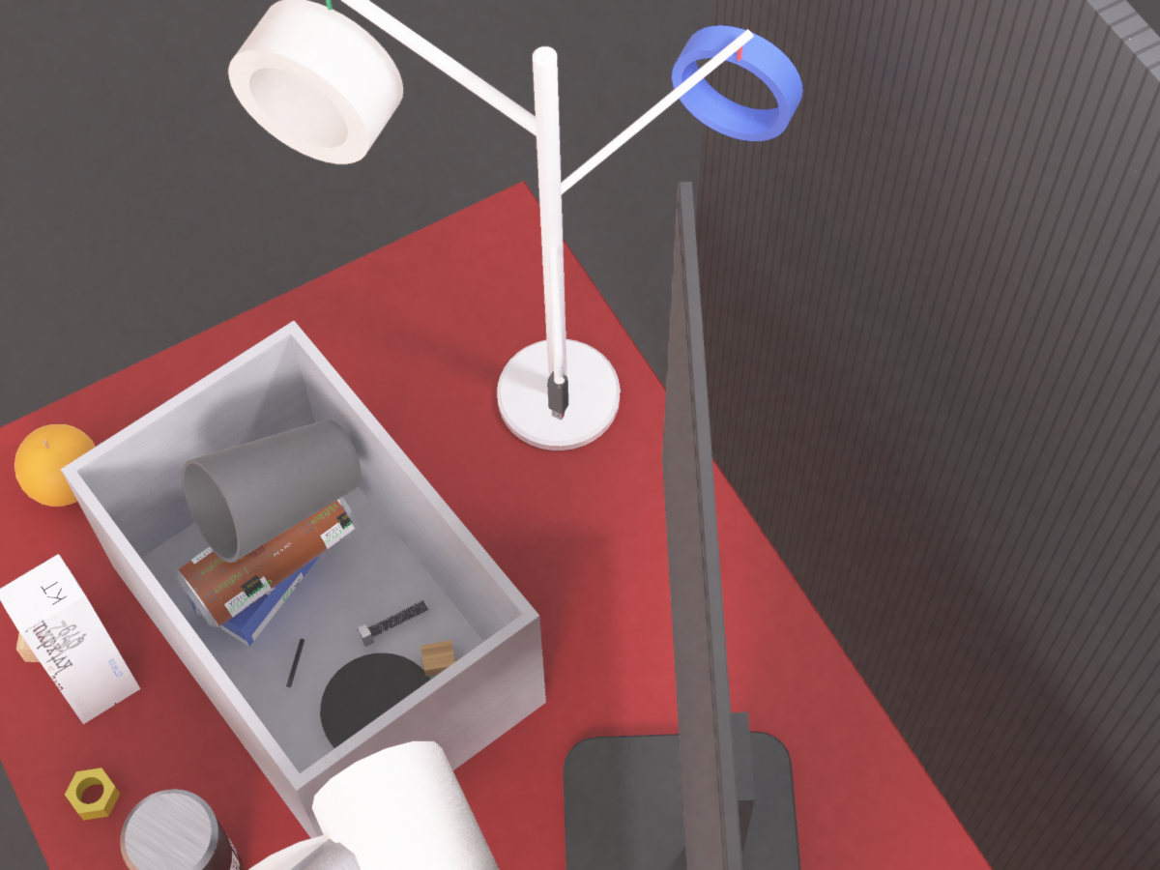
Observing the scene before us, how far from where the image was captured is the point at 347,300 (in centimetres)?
165.2

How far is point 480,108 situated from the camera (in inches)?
99.44

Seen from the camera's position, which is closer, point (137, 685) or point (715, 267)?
point (137, 685)

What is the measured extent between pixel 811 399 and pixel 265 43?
2.544 ft

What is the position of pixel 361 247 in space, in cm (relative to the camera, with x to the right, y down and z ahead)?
(-27.2, -23.3, 242.6)

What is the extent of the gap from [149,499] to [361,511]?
17.0 centimetres

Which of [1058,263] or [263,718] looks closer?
[1058,263]

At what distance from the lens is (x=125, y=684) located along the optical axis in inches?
57.82

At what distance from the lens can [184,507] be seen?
4.999 ft

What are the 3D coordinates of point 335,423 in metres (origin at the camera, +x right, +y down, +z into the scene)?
(-0.179, -0.008, 1.431)

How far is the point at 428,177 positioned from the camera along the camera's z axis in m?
2.476

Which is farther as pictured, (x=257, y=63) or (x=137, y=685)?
(x=137, y=685)

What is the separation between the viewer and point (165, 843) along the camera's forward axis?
4.293 ft

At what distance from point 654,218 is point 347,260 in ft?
1.269

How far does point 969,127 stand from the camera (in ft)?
4.444

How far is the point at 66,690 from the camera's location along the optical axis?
4.654ft

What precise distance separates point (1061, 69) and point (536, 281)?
1.860 feet

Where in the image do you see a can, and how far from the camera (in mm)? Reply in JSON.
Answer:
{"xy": [261, 565], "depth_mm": 1444}
